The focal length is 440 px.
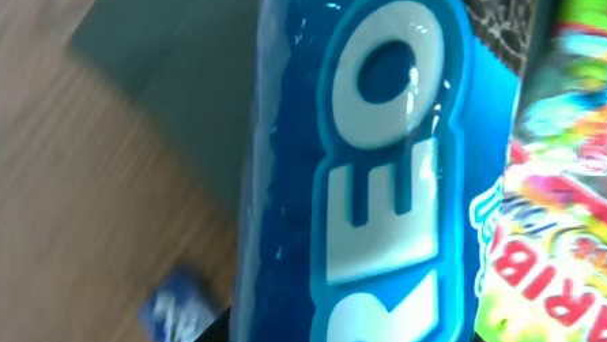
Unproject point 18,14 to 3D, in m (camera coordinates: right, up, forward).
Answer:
(-0.218, 0.120, 0.353)

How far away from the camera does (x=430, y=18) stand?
0.049 metres

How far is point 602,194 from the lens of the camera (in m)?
0.193

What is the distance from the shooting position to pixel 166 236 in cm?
28.4

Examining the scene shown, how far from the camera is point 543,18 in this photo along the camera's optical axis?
0.220 metres

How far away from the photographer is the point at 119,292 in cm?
28.9

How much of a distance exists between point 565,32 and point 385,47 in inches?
8.08

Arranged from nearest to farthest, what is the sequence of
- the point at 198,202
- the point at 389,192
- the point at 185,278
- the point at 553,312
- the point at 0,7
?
1. the point at 389,192
2. the point at 553,312
3. the point at 185,278
4. the point at 198,202
5. the point at 0,7

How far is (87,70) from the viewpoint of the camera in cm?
32.3

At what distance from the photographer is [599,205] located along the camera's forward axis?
19.3cm

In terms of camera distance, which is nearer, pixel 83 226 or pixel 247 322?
pixel 247 322

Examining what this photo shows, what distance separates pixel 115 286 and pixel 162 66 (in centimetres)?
14.7

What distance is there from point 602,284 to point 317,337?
0.192 m

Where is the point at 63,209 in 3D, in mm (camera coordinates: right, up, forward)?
(-163, -26, 312)

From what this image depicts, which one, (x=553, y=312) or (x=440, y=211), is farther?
(x=553, y=312)

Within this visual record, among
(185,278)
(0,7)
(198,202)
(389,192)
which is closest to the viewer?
(389,192)

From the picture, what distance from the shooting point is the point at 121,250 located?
0.293m

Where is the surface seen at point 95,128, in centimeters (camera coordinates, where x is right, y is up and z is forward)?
(-14.2, 2.9, 31.4)

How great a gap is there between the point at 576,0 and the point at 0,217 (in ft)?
1.266

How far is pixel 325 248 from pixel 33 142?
0.340 meters

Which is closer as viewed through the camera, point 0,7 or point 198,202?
point 198,202

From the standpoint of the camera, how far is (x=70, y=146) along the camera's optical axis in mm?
318

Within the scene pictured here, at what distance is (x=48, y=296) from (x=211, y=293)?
124mm
